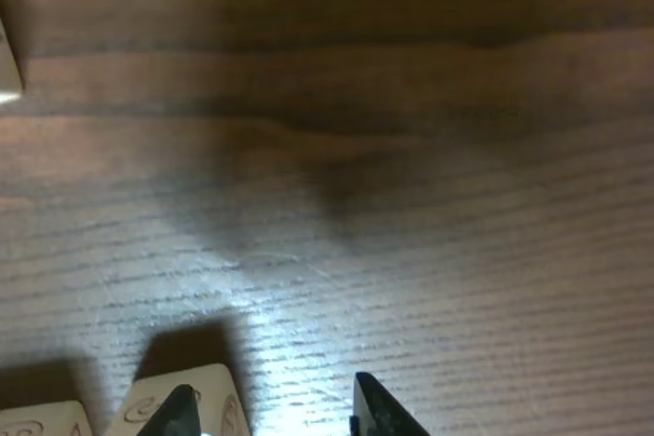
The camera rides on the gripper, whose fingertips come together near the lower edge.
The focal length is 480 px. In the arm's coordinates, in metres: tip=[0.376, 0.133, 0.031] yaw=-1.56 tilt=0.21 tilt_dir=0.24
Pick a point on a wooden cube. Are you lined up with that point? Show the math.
Wooden cube: pixel (225, 430)
Where the gripper would land: (268, 338)
Offset right in the image ≈ -0.010 m
Offset up in the image ≈ -0.018 m
Image right, in the arm's axes = (cos(yaw), sin(yaw)) = (cos(-1.56), sin(-1.56)) = (0.011, -1.000)
Image up, in the arm's axes = (-sin(yaw), cos(yaw)) = (1.000, 0.011)
Move = offset right * image right + offset up * image up = -0.010 * (0.011, -1.000) + (-0.018) * (1.000, 0.011) = (-0.018, 0.010) m
Goal = tip + move = (0.376, 0.133) + (-0.018, 0.010) = (0.358, 0.143) m
Length of the move = sqrt((-0.018)^2 + 0.010^2) = 0.021 m
Lined up (within 0.02 m)? 0.021 >= 0.02, so no
